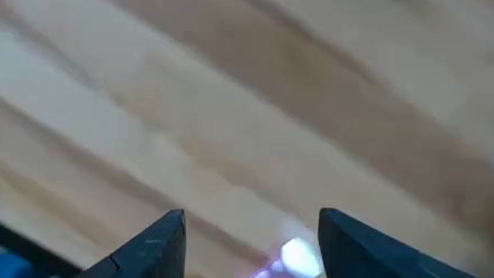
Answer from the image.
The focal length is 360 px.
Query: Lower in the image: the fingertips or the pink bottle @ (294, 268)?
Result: the pink bottle @ (294, 268)
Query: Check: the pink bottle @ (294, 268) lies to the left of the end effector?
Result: nope
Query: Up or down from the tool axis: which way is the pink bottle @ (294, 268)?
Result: down
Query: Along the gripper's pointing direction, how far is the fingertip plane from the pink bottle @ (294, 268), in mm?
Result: 104 millimetres
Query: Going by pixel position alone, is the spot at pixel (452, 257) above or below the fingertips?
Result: below
